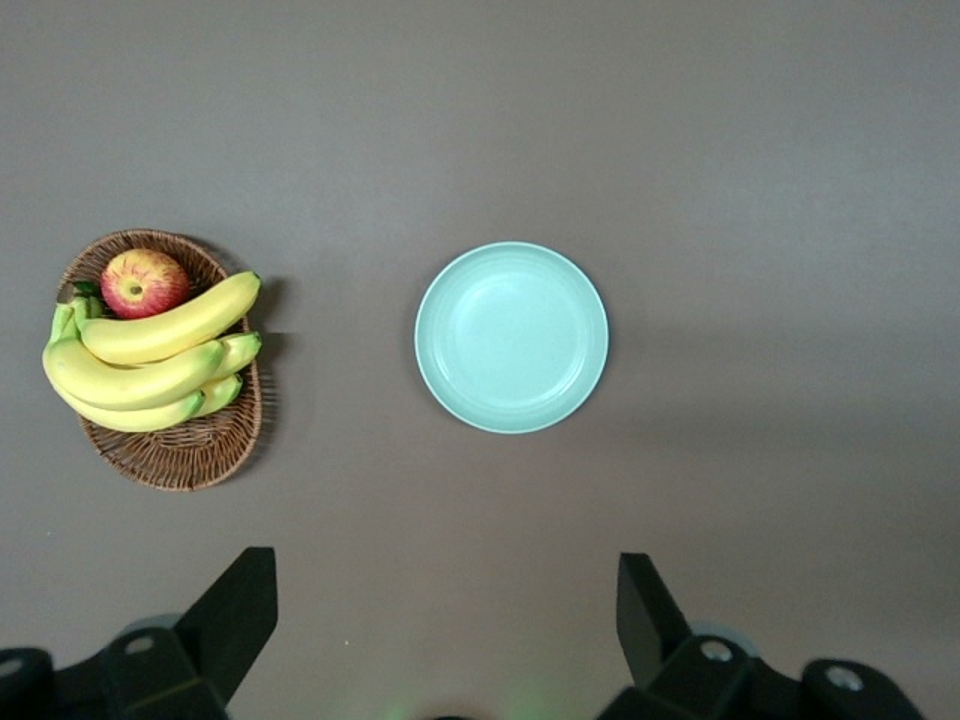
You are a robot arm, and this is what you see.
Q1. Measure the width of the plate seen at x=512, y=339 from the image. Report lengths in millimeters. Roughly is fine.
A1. 199 millimeters

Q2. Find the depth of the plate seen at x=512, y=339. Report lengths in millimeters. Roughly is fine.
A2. 618 millimeters

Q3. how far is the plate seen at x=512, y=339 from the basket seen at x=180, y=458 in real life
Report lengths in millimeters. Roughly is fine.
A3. 391 millimeters

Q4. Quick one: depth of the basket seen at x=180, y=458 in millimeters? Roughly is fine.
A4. 644 millimeters

